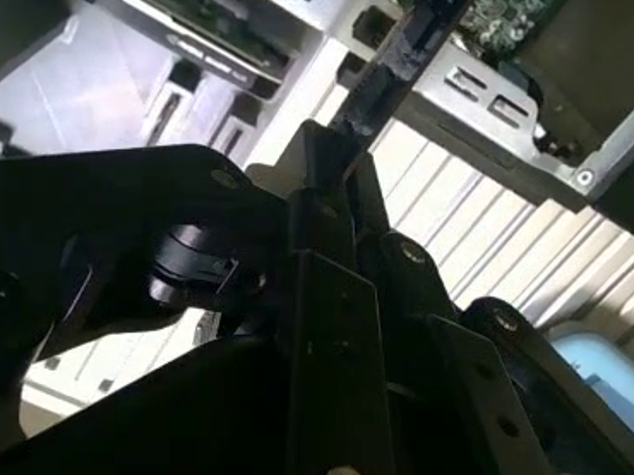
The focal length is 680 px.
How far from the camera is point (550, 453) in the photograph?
0.103m

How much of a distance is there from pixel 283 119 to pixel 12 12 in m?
0.144

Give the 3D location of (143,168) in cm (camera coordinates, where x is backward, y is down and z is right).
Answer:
(-10.3, -1.1, -2.7)

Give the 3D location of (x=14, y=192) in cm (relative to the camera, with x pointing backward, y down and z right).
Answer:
(-8.5, -0.6, -3.9)

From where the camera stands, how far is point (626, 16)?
26.9 cm

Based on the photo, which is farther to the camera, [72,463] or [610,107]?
[610,107]

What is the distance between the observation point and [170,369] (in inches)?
3.14

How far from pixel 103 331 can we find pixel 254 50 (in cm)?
20.5

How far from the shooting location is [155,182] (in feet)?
0.335

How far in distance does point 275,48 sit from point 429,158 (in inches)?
4.85

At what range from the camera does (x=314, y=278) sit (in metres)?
0.094

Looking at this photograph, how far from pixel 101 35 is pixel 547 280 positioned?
0.979ft

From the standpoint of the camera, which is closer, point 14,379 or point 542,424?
point 14,379

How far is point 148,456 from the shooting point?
0.068m

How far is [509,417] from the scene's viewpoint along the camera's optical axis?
3.32 inches

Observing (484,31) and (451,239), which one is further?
(451,239)

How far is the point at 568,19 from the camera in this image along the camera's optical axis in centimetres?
30.8

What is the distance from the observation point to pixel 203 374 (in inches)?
3.18

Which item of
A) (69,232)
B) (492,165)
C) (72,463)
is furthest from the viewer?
(492,165)

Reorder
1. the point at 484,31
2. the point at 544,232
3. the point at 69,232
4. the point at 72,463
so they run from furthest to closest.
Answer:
the point at 544,232 > the point at 484,31 > the point at 69,232 > the point at 72,463

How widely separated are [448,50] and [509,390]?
0.366 ft

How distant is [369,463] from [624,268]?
0.398 metres

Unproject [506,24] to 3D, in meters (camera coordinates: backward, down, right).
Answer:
(-0.330, -0.105, 0.094)
